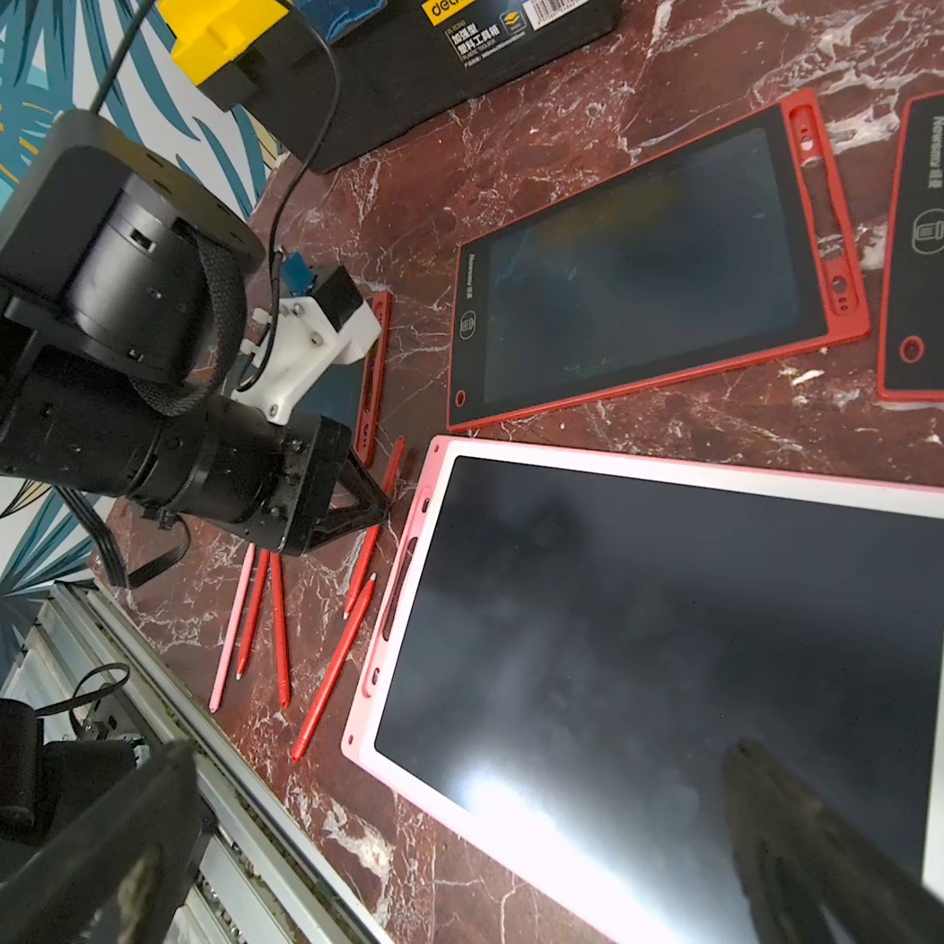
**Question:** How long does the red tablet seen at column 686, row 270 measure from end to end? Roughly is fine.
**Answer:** 22 cm

